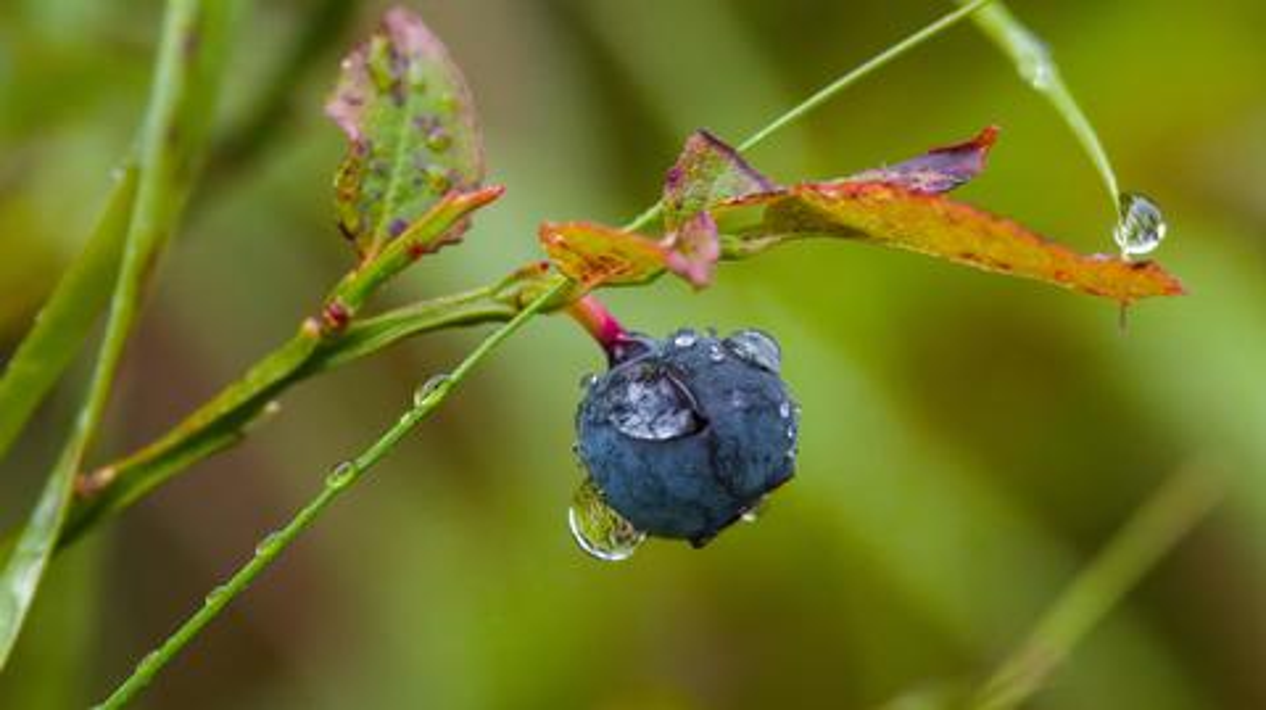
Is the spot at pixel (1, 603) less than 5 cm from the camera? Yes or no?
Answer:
No.
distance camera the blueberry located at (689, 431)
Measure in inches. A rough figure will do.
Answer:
4 in.
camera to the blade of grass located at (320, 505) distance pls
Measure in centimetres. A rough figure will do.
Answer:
11 cm.
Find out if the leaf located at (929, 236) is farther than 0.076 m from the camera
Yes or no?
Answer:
Yes.
